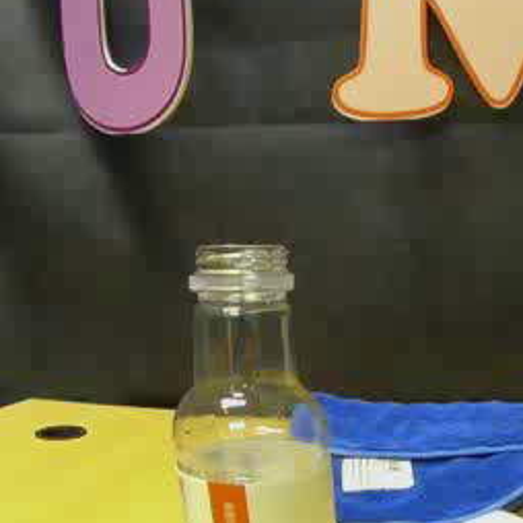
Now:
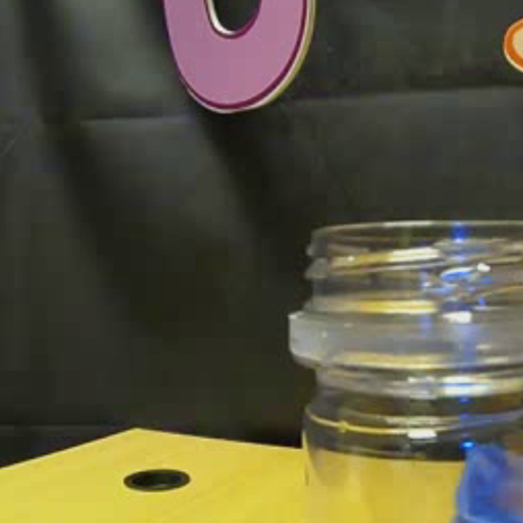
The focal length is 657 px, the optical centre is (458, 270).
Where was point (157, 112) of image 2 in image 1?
[53, 129]
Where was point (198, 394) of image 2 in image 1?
[86, 369]
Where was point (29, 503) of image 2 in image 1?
out of view
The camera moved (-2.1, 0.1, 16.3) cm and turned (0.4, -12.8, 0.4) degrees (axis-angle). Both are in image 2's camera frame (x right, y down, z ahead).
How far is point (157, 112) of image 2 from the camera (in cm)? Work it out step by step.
Match in image 1: (53, 129)
Lens distortion: too large to triangulate
Estimated depth: about 58.4 cm
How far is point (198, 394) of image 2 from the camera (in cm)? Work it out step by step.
Match in image 1: (86, 369)
Lens distortion: too large to triangulate
Estimated depth: about 59.7 cm
